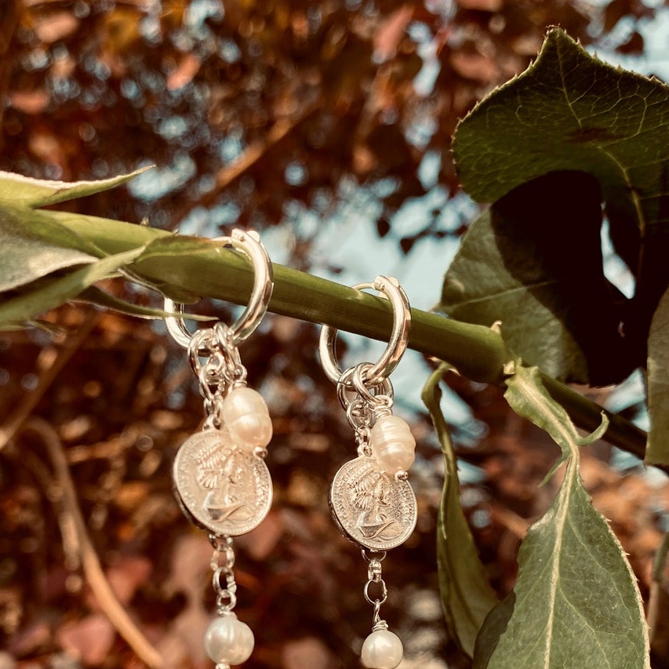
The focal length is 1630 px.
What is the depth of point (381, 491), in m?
0.201
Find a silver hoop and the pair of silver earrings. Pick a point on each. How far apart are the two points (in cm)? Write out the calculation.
Silver hoop: pixel (256, 297), depth ~ 17.7 cm
Pair of silver earrings: pixel (245, 473), depth ~ 19.5 cm
Offset across the image ~ 1.9 cm
Depth offset = 19.5 - 17.7 = 1.8 cm
Straight-line distance = sqrt(offset across the image**2 + depth offset**2) = sqrt(1.9**2 + 1.8**2) = 2.6 cm
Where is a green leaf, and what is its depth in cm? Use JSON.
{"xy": [561, 667], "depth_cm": 17.8}
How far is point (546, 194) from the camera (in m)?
0.210
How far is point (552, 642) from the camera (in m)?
0.179
